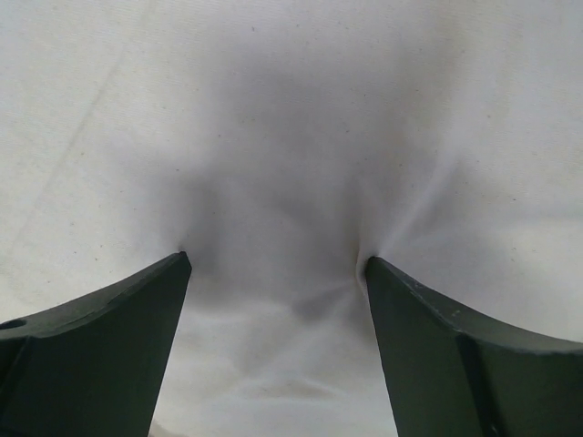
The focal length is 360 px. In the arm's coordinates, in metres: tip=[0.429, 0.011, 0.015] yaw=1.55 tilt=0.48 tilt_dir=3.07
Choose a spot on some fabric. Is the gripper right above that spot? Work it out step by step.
Fabric: pixel (284, 140)
Spot straight below the gripper: (276, 260)
Offset right in the picture ≈ 0.004 m
Offset up in the picture ≈ 0.051 m
Picture right, in the arm's axes = (cos(yaw), sin(yaw)) = (cos(1.55), sin(1.55)) = (0.021, 1.000)
Picture up, in the arm's axes = (-sin(yaw), cos(yaw)) = (-1.000, 0.021)
Move = offset right · picture right + offset up · picture up = 0.004 · (0.021, 1.000) + 0.051 · (-1.000, 0.021) = (-0.051, 0.005) m
Goal = tip + move = (0.429, 0.011) + (-0.051, 0.005) = (0.378, 0.016) m
Length of the move = √((-0.051)² + 0.005²) = 0.051 m
Lined up (within 0.02 m)? 0.051 ≥ 0.02, so no
